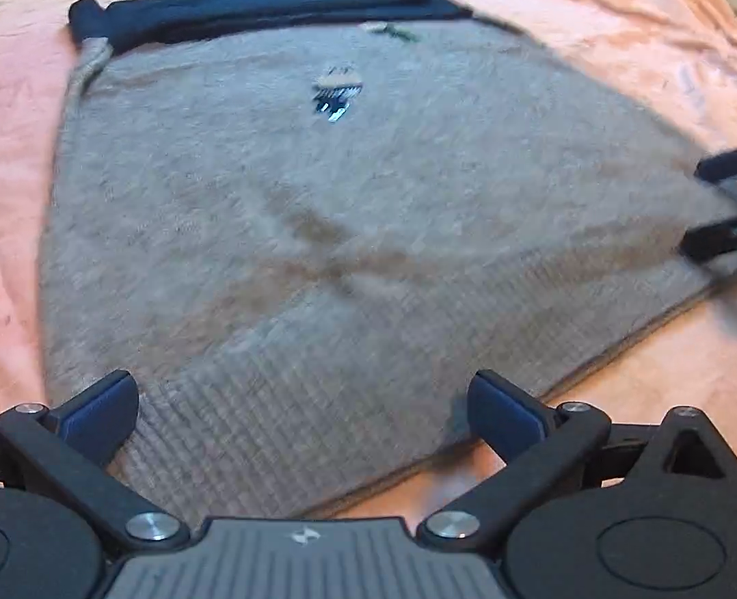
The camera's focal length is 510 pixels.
Find a small grey knit sweater. Give the pixel, then the depth in cm.
=> <312, 208>, 21.6 cm
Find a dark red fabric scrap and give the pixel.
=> no dark red fabric scrap in this image
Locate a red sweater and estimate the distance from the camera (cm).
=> not in view
